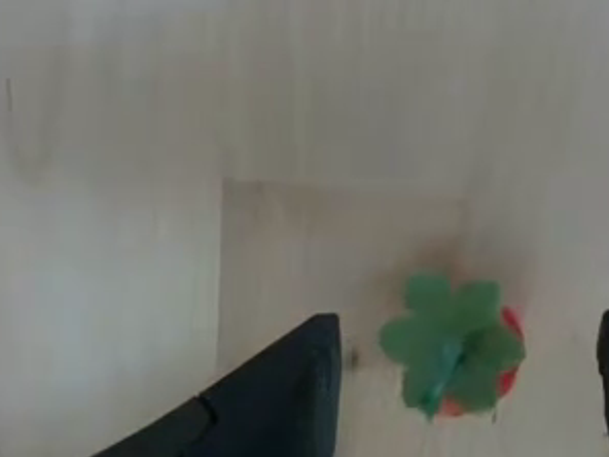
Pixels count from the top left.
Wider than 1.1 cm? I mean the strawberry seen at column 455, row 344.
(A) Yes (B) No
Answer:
A
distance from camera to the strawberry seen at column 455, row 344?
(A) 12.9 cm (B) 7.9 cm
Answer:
A
